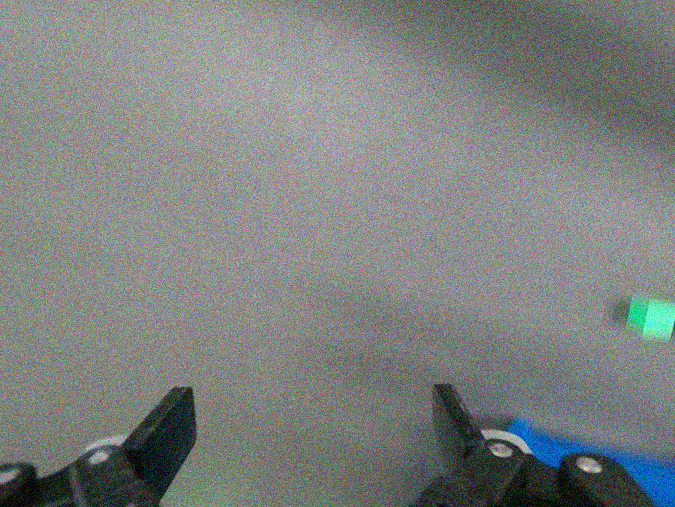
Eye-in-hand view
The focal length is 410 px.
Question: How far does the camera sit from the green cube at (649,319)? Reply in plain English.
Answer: The camera's distance to the green cube at (649,319) comes out to 53.0 cm.

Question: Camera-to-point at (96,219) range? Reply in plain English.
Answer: The depth of the point at (96,219) is 55.6 cm.

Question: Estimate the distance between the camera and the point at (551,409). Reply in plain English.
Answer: The distance from the camera to the point at (551,409) is 57.9 cm.

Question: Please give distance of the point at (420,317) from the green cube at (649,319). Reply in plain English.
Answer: The actual distance between the point at (420,317) and the green cube at (649,319) is close to 29.8 cm.

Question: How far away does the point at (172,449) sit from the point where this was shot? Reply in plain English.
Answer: The depth of the point at (172,449) is 13.1 cm.

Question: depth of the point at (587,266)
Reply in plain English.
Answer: From the viewpoint of this photo, the point at (587,266) is 54.0 cm away.

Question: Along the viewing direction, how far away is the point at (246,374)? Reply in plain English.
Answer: The distance from the camera to the point at (246,374) is 59.0 cm.

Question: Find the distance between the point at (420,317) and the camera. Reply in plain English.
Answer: The point at (420,317) lies at roughly 56.3 cm from the camera.

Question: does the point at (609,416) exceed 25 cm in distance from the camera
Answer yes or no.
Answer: Yes

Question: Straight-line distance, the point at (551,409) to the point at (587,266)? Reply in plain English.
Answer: The straight-line distance between the point at (551,409) and the point at (587,266) is 21.0 cm.

